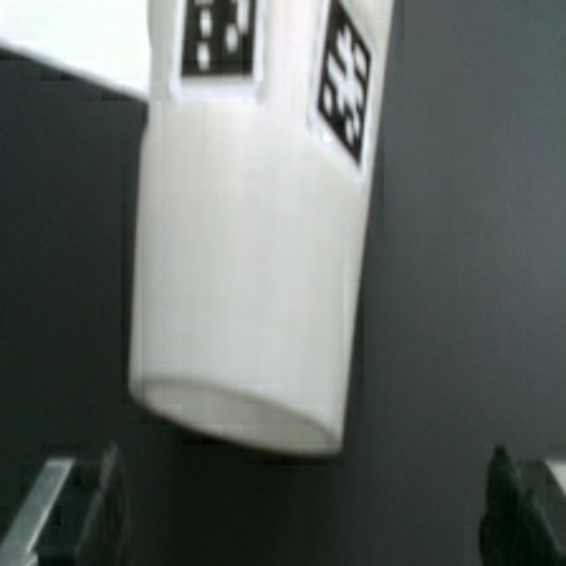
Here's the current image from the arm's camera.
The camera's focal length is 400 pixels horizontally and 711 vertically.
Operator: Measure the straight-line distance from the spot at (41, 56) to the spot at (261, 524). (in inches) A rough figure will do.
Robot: About 7 inches, straight-line.
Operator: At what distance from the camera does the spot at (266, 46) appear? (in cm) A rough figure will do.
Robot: 10 centimetres from the camera.
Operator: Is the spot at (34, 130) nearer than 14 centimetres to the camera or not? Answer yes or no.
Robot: No.
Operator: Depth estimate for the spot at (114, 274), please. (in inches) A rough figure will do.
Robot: Approximately 6 inches.
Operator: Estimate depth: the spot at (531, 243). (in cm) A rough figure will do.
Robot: 16 centimetres.
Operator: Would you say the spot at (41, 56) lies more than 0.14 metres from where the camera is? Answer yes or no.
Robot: Yes.
